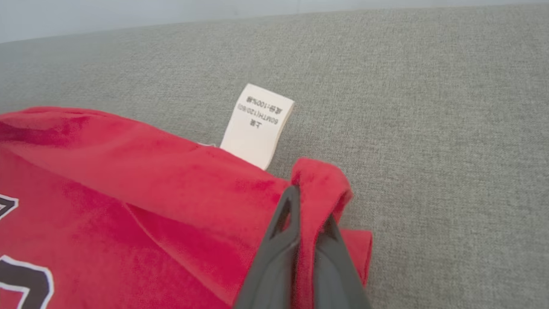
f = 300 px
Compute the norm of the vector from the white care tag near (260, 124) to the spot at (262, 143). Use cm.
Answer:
0.8
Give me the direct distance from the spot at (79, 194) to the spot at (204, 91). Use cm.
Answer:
10.3
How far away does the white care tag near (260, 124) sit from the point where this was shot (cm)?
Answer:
12.7
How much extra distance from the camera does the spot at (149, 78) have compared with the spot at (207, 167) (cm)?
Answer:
13.0
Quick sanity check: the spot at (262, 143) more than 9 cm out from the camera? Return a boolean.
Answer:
True
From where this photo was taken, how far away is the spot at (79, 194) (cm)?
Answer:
18.3
